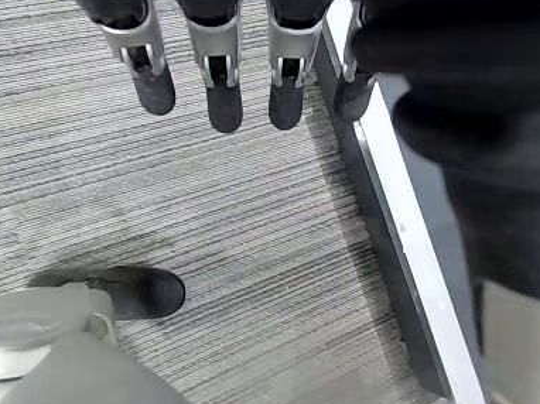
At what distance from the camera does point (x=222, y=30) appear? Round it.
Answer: 0.14 metres
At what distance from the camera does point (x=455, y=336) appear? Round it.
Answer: 0.61 metres
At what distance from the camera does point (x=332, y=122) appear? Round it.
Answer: 0.65 metres
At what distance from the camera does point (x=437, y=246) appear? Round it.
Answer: 0.60 metres
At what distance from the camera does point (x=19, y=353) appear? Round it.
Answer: 0.24 metres
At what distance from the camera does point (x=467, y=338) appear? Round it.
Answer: 0.61 metres
